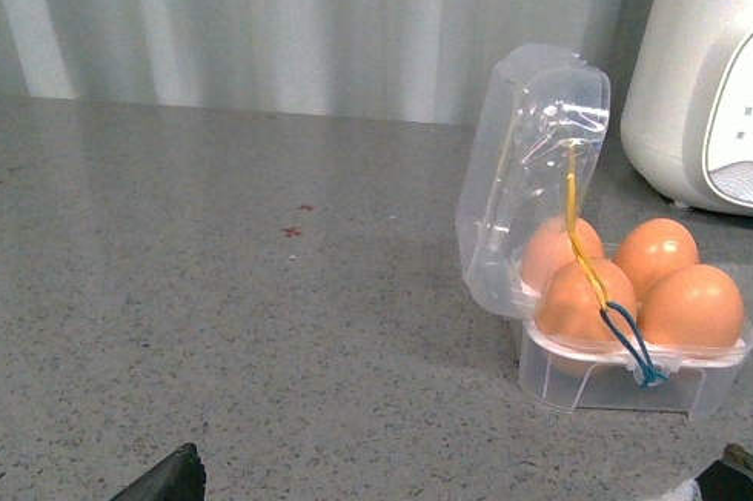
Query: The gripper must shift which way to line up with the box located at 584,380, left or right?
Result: Right
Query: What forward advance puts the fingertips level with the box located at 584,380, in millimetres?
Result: About 138 mm
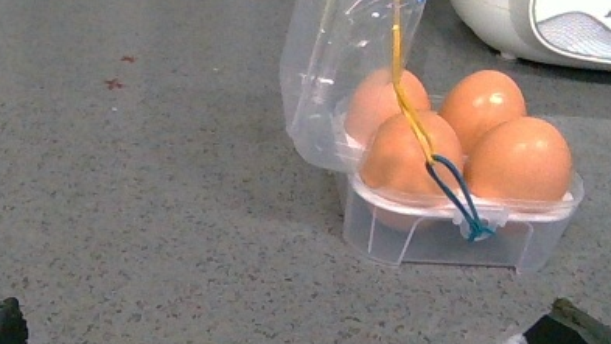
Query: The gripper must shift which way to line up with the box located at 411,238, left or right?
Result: Right
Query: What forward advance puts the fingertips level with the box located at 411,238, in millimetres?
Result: About 139 mm
